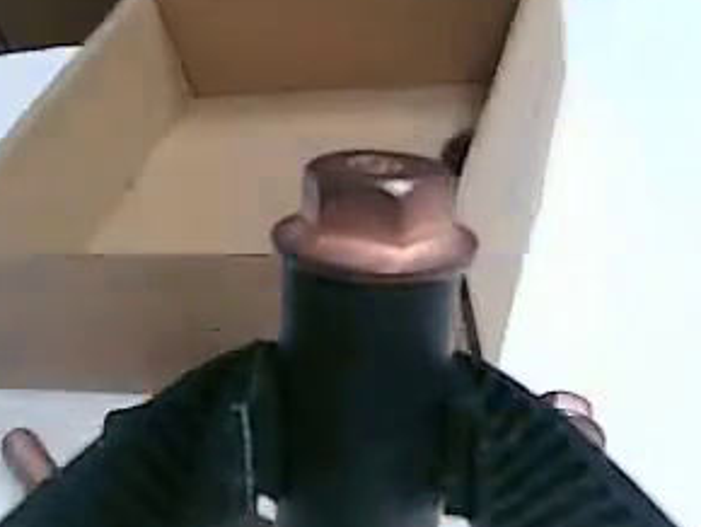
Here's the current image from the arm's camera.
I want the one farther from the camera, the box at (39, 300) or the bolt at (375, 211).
The box.
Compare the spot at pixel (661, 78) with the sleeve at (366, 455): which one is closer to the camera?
The sleeve at (366, 455).
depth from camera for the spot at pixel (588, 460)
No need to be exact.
Approximately 11 cm.
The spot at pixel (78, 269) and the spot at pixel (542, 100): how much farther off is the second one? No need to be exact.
Approximately 7 cm.
